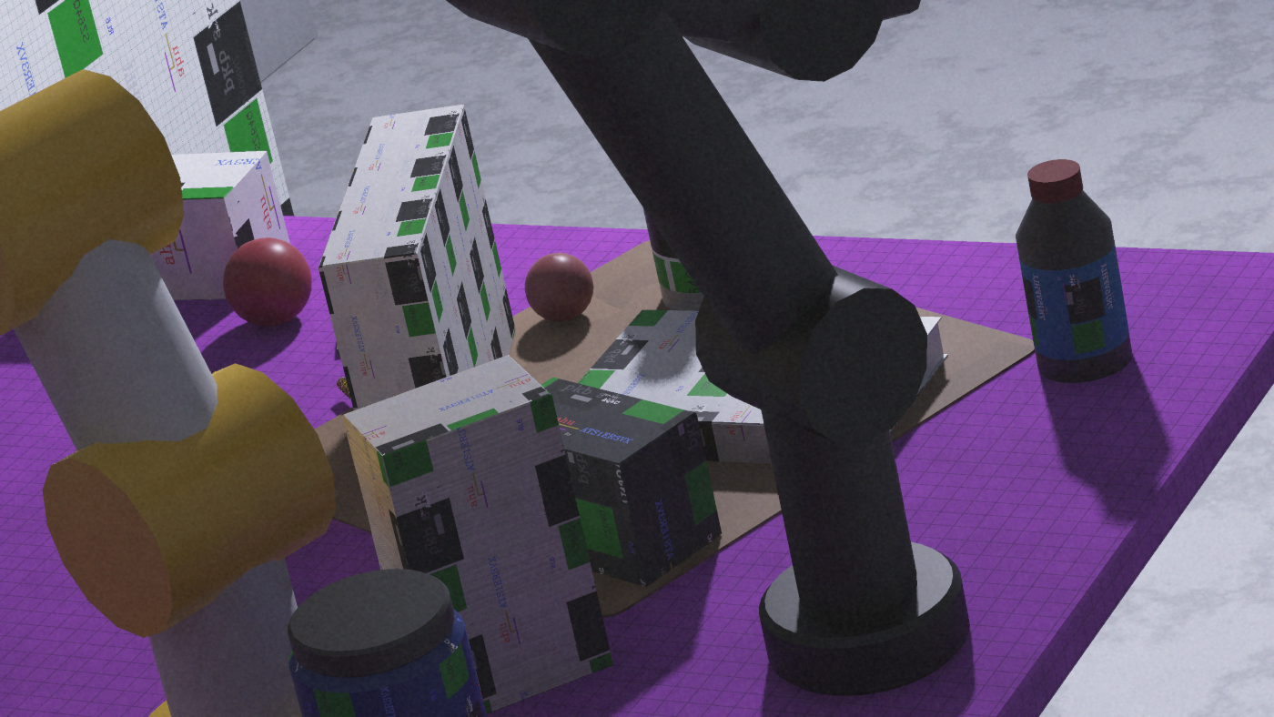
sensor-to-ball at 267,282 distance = 2.72 meters
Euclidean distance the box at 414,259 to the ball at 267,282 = 0.32 meters
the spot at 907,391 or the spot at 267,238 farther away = the spot at 267,238
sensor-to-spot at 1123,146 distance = 4.56 meters
